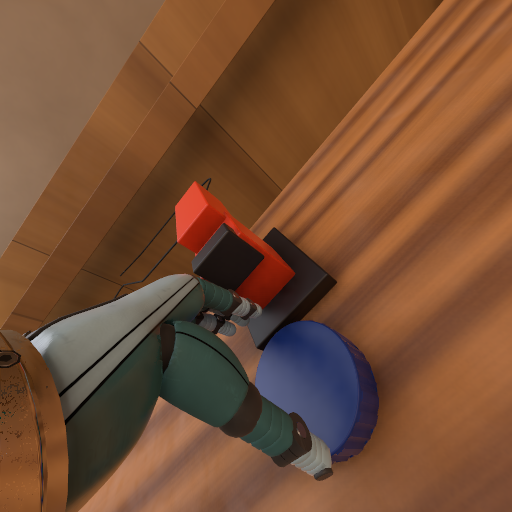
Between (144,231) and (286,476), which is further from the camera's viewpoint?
(144,231)

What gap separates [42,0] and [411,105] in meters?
1.413

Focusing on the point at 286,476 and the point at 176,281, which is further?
the point at 286,476

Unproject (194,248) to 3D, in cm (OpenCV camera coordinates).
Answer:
(-5.8, -0.7, 20.8)

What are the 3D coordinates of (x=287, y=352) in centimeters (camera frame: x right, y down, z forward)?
(2.3, 7.1, 16.1)

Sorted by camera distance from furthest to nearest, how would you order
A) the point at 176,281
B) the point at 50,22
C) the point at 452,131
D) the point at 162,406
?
1. the point at 50,22
2. the point at 162,406
3. the point at 452,131
4. the point at 176,281

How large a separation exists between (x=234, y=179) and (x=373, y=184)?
0.919 meters

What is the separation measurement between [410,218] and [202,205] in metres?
0.175

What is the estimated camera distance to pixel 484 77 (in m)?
0.192

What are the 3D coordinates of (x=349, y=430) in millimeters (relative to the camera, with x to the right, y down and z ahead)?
(48, 89, 112)

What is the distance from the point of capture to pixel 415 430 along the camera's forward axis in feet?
0.374

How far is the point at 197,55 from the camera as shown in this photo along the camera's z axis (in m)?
0.664

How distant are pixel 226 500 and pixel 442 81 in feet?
1.390

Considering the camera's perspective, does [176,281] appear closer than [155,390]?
No

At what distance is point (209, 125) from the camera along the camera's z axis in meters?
0.927

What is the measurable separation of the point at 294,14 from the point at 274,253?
1138 mm

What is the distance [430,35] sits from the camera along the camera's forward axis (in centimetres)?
27.8

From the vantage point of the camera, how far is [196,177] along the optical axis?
39.43 inches

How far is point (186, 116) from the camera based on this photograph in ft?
2.372

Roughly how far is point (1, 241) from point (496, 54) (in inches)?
70.75

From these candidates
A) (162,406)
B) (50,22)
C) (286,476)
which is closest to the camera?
(286,476)

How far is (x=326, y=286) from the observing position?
0.615ft

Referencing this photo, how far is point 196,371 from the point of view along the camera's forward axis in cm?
7.1
